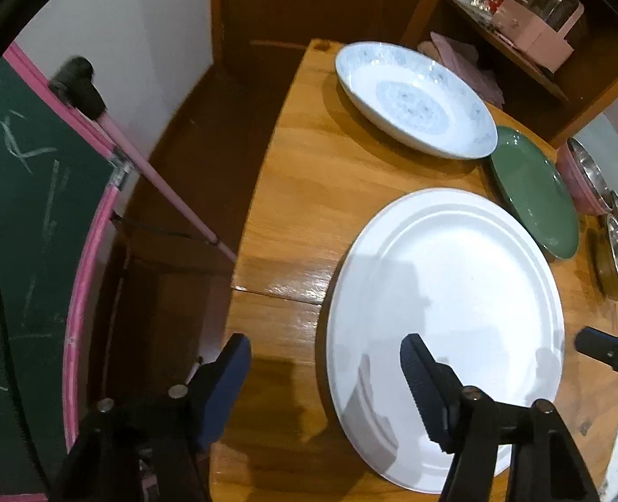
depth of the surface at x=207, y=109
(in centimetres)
105.3 centimetres

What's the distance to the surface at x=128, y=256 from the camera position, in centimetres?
78.5 centimetres

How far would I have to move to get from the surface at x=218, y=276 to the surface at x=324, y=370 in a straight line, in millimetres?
726 millimetres

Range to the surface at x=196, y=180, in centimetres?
92.0 centimetres

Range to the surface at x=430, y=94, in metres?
0.252 metres

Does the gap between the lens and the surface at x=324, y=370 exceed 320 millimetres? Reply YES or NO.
NO

